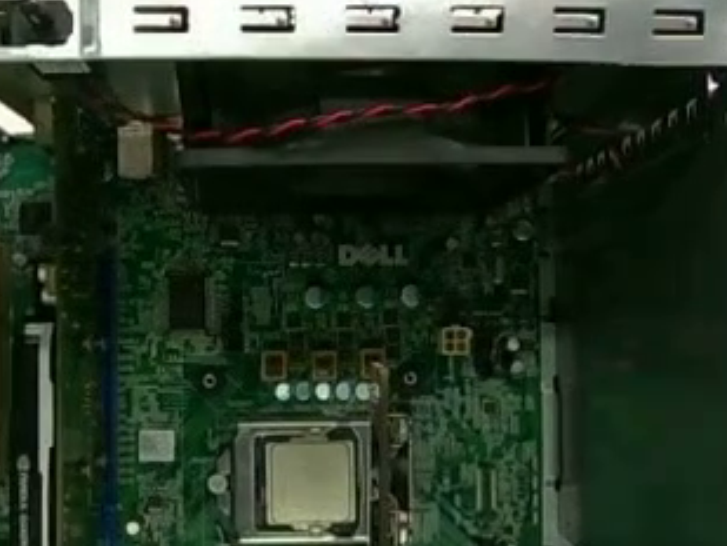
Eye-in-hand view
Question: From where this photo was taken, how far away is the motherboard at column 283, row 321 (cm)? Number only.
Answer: 34.7

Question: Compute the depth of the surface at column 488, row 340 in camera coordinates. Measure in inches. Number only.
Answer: 13.9

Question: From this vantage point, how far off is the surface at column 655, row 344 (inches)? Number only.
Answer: 10.5

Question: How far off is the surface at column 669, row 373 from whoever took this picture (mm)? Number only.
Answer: 258

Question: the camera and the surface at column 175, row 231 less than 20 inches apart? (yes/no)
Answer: Yes

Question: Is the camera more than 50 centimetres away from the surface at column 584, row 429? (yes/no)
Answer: No

